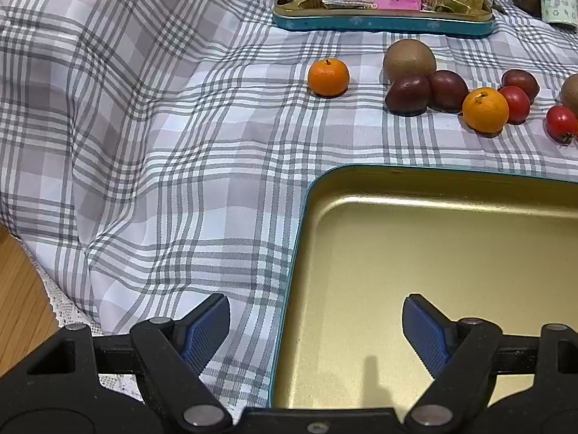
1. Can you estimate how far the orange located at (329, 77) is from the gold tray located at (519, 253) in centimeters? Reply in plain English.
Around 23.3 centimetres.
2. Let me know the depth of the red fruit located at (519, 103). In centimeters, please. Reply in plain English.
32.5 centimetres or so.
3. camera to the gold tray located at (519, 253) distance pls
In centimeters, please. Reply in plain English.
I'd estimate 27.1 centimetres.
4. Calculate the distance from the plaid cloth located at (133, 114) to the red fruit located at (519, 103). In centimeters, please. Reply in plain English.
~40.7 centimetres
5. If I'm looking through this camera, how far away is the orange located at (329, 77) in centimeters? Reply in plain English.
It's 35.7 centimetres away.
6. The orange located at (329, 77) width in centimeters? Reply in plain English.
Maybe 4.1 centimetres.
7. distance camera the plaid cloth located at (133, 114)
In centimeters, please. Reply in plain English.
Depth: 39.4 centimetres.
